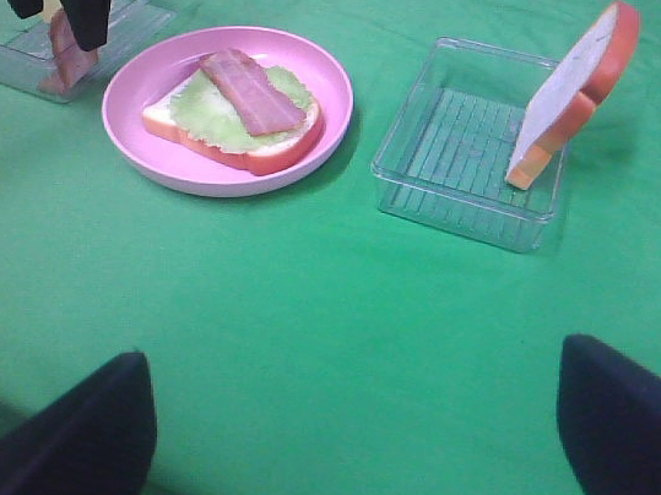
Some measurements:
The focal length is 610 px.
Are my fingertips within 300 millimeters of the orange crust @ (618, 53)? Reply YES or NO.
NO
